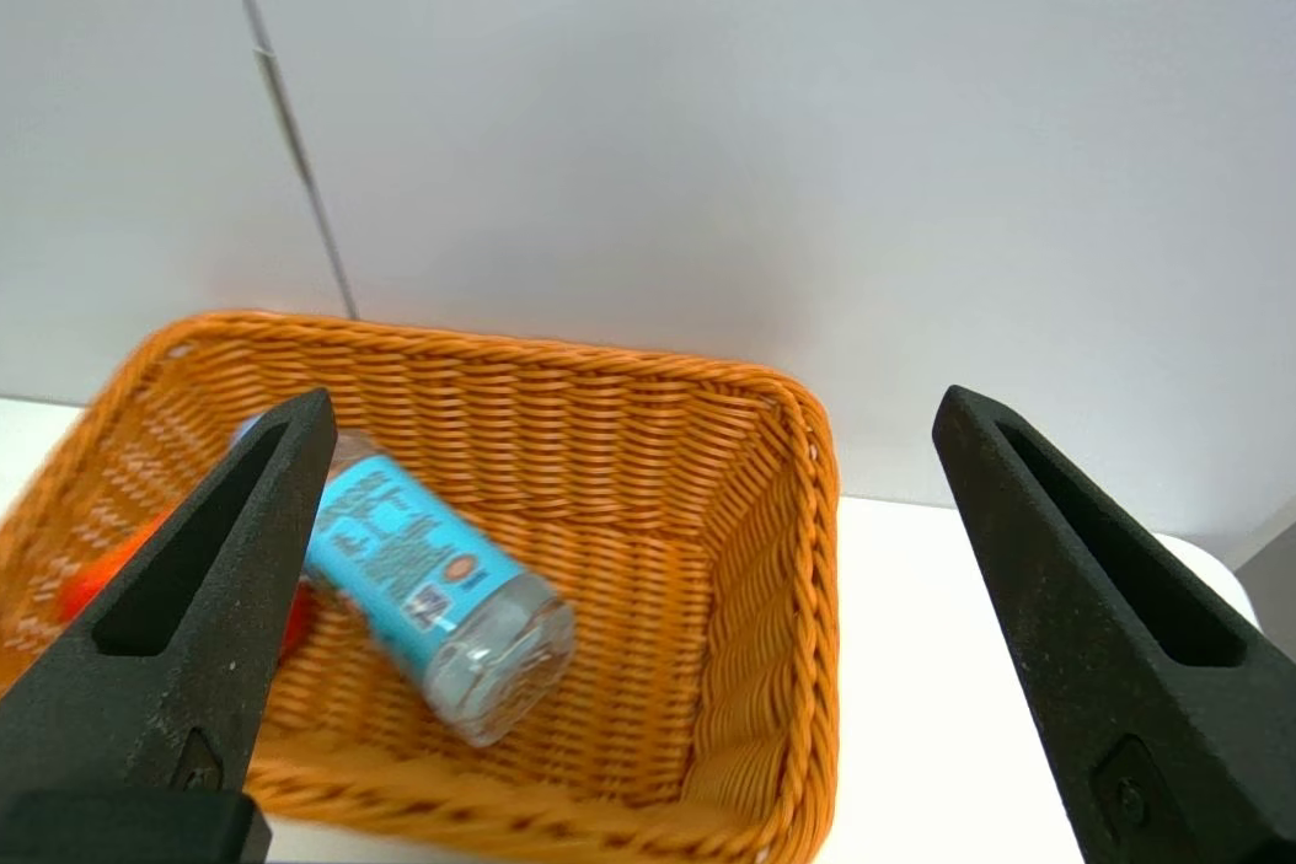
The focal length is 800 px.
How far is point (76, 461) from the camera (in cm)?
31.0
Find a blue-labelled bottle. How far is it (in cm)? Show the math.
Location: (421, 578)
Endpoints: (372, 635), (479, 532)
Span in the image = √((479 − 372)² + (635 − 532)²) = 149 px
Actual span ≈ 5.4 cm
Distance = focal length × actual span ÷ span in the image = 800 × 5.4 ÷ 149 = 29.0 cm
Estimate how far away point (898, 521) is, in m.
0.381
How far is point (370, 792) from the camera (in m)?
0.225
